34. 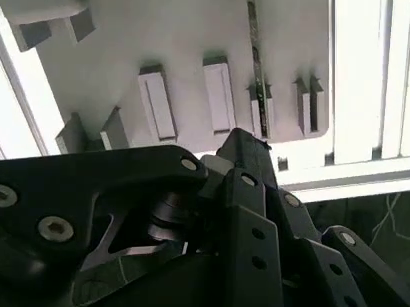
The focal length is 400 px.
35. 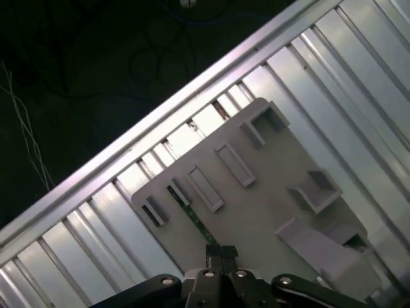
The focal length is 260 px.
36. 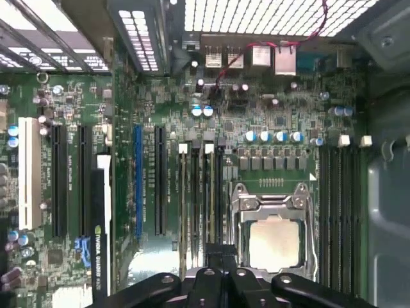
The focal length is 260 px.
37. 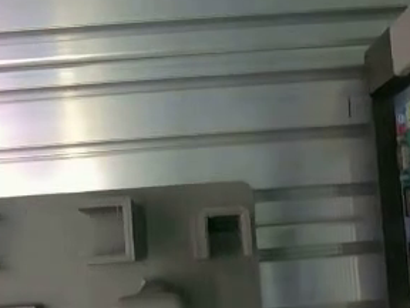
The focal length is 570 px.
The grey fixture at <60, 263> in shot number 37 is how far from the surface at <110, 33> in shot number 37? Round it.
The grey fixture at <60, 263> in shot number 37 lies at a distance from the surface at <110, 33> in shot number 37 of about 16cm.
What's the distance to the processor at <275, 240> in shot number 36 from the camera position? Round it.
Measured from the camera, the processor at <275, 240> in shot number 36 is 22cm away.
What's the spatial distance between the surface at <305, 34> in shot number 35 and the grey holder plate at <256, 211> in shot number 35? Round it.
distance from the surface at <305, 34> in shot number 35 to the grey holder plate at <256, 211> in shot number 35 is roughly 23cm
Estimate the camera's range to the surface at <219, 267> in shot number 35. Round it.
The distance between the lens and the surface at <219, 267> in shot number 35 is 13cm.
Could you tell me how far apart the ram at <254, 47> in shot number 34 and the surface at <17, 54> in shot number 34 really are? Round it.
The actual distance between the ram at <254, 47> in shot number 34 and the surface at <17, 54> in shot number 34 is close to 17cm.
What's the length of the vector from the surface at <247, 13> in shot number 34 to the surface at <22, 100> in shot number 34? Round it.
distance from the surface at <247, 13> in shot number 34 to the surface at <22, 100> in shot number 34 is roughly 19cm
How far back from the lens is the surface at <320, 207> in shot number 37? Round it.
The surface at <320, 207> in shot number 37 lies at roughly 38cm from the camera.
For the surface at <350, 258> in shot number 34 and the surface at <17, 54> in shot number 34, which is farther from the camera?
From the camera's viewpoint, the farther of the surface at <350, 258> in shot number 34 and the surface at <17, 54> in shot number 34 is the surface at <17, 54> in shot number 34.
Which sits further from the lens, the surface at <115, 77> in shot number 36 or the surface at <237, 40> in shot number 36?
For the surface at <237, 40> in shot number 36 versus the surface at <115, 77> in shot number 36, the deeper object is the surface at <237, 40> in shot number 36.
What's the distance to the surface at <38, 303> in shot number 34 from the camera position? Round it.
The z-distance from the camera to the surface at <38, 303> in shot number 34 is 7cm.
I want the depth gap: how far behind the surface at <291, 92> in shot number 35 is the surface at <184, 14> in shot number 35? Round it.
Depth-wise, the surface at <184, 14> in shot number 35 exceeds the surface at <291, 92> in shot number 35 by 84cm.
